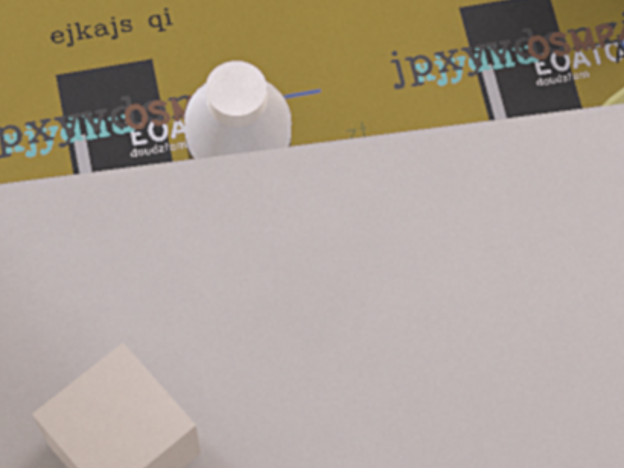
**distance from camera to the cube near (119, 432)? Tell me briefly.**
The cube near (119, 432) appears at a camera distance of 0.532 meters.

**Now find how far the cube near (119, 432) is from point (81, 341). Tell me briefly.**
Straight-line distance, point (81, 341) to the cube near (119, 432): 0.060 meters.

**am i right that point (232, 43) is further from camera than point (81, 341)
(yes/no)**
Yes.

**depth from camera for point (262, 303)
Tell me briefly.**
Along the camera's viewing axis, point (262, 303) is 0.589 meters out.

